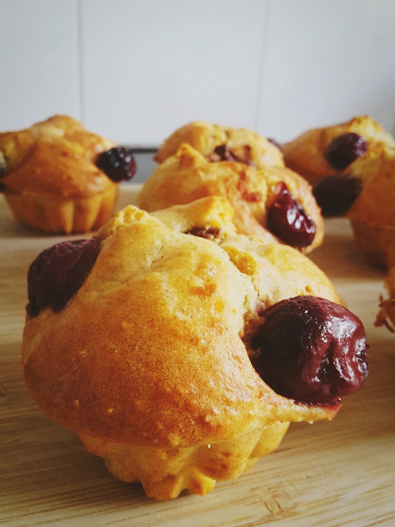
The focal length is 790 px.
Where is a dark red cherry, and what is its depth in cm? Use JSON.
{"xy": [310, 350], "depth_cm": 15.8}
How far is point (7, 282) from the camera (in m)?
0.268
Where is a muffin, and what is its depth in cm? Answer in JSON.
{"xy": [185, 344], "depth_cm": 15.9}
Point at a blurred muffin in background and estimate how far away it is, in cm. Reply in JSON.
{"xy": [245, 192], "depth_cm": 25.6}
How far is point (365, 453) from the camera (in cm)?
18.9
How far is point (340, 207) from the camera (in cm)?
30.2
